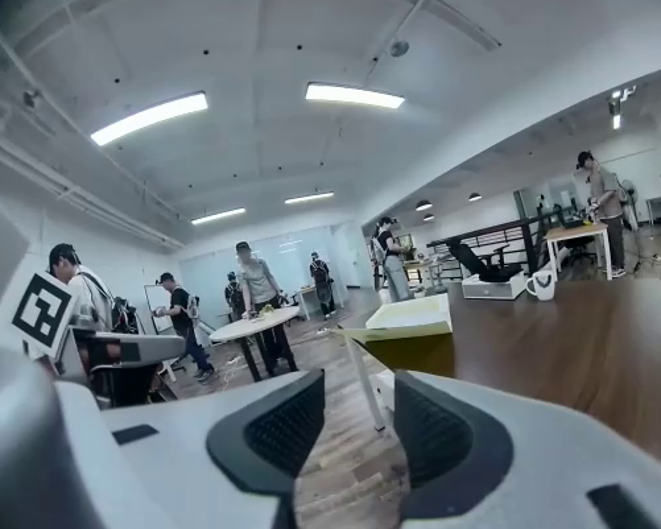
Camera-to-surface at (265, 129) range? Measure in feet. Just the number.
10.7

Where along the depth axis is the surface at (178, 239), counting from the camera? Measure in feet. Just the number.
16.4

What's the distance to the surface at (250, 268) from the camera position? Measure in feet. Just the number.
7.9

Depth reading at the surface at (246, 377)? Measure in feet. Just the number.
7.8

Pick the farther one: the surface at (379, 186) or the surface at (288, 403).
surface at (379, 186)

